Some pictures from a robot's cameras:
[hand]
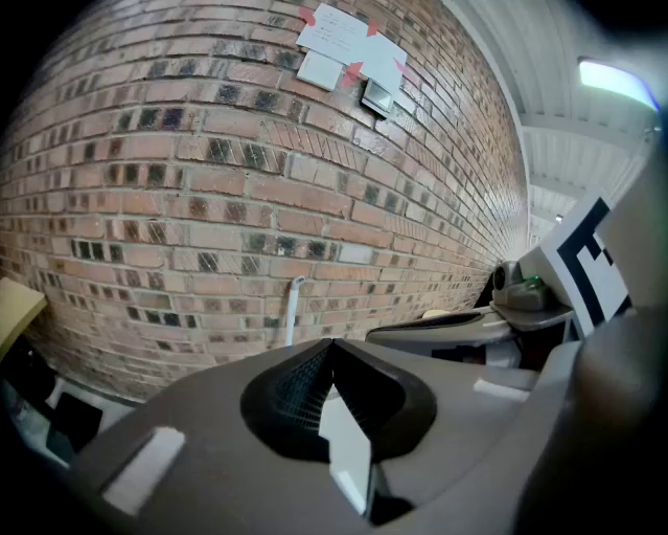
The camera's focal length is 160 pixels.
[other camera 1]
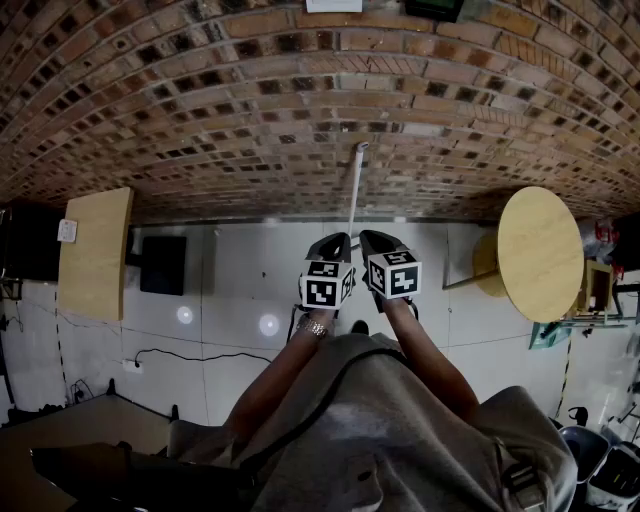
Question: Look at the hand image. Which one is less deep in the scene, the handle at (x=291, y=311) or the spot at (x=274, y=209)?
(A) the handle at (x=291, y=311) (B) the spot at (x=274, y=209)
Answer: (B)

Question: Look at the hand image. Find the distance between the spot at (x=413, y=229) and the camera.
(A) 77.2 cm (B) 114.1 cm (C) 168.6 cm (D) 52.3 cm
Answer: (D)

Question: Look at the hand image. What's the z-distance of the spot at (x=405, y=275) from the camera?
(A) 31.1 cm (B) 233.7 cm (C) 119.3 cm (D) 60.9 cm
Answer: (D)

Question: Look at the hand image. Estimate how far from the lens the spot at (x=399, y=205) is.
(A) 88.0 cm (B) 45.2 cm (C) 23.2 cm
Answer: (B)

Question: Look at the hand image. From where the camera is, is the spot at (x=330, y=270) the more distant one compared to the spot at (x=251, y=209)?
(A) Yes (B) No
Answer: (A)

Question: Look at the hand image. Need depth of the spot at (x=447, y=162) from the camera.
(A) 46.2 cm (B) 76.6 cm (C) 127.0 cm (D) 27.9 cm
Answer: (A)

